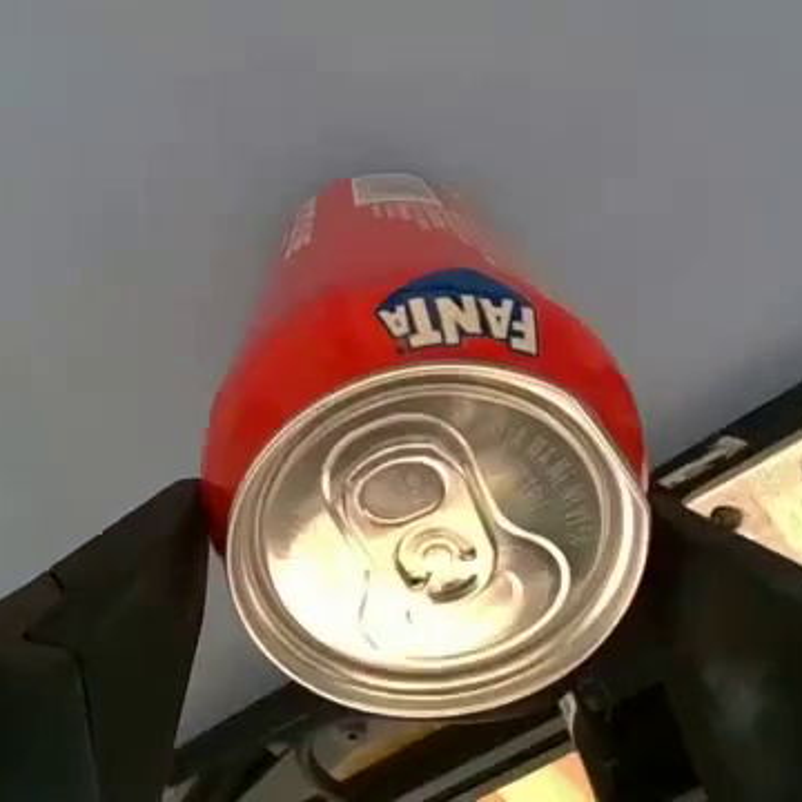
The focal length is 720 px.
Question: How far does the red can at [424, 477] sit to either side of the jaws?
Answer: Left by 0.3 cm.

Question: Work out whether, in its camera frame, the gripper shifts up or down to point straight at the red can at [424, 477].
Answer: Up.

